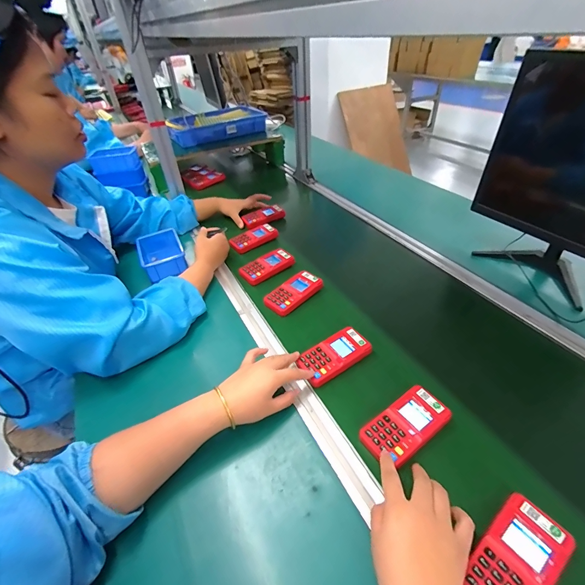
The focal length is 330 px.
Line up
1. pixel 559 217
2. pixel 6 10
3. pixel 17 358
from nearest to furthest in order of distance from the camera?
pixel 6 10 → pixel 17 358 → pixel 559 217

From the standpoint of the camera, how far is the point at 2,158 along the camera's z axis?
0.462 metres

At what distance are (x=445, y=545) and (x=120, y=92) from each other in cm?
288.7

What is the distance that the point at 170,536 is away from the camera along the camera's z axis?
0.380m

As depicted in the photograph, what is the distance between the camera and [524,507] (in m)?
0.361

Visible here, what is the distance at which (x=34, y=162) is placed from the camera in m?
0.492

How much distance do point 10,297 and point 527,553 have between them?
70.0 cm

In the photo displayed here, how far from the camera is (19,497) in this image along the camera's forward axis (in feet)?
0.950

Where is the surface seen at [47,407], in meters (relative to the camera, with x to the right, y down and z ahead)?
(-0.487, 0.228, 0.648)

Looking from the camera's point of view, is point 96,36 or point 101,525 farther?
point 96,36

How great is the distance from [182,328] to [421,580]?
1.541 feet

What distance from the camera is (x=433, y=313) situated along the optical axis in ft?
2.809

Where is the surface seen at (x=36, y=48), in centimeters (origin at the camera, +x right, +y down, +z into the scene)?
(-33.1, -31.5, 42.1)

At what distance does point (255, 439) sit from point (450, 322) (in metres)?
0.569

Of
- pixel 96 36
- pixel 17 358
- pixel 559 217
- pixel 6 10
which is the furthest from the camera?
pixel 96 36

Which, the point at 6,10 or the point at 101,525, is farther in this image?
the point at 6,10

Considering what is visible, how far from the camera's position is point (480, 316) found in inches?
29.28

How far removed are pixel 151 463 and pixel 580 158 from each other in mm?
1507

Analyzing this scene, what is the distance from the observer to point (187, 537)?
1.250ft

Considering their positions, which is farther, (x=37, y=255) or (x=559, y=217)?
(x=559, y=217)

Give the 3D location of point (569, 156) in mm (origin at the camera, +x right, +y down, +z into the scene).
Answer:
(951, -469, 1119)

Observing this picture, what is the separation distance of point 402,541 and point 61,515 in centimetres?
33.8

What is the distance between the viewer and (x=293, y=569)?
357 millimetres
